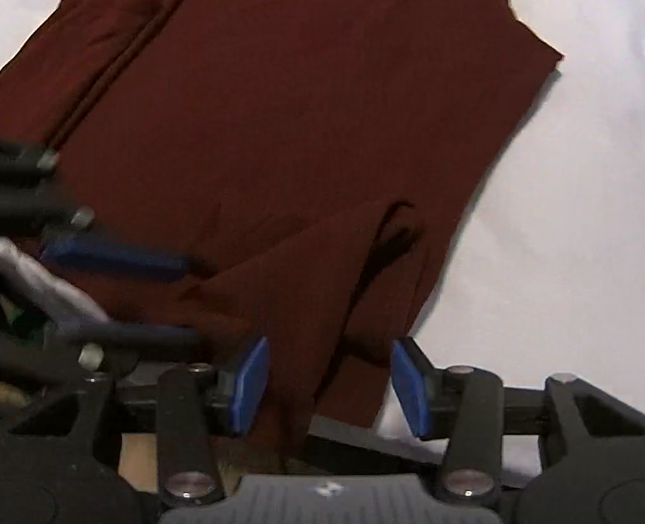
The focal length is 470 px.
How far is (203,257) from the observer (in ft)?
0.78

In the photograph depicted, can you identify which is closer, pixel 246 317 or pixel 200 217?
pixel 246 317

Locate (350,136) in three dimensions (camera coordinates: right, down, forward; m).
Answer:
(0.016, -0.069, 0.254)

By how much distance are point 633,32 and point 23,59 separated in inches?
19.88

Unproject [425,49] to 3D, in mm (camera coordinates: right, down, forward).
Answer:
(66, -135, 276)

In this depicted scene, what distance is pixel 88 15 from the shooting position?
1.027ft

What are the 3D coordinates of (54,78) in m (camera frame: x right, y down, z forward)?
(-0.200, -0.133, 0.290)

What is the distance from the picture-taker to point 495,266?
0.754 ft

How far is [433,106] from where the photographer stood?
0.26 m

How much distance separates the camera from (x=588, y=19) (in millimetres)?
305

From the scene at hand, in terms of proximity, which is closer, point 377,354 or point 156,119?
point 377,354

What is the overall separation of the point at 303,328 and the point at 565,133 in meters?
0.20

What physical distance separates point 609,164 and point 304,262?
0.20m

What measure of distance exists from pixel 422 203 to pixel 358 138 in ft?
0.18

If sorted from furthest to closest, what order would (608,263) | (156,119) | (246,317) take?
(156,119) → (608,263) → (246,317)

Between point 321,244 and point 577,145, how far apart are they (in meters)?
0.18

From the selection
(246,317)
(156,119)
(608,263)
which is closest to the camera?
(246,317)

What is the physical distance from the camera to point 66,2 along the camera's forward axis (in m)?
0.32

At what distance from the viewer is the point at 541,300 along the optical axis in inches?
8.70

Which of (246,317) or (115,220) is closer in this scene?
(246,317)

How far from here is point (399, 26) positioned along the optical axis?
0.28m

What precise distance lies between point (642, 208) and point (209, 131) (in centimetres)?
26.6

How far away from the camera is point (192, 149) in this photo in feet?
0.87
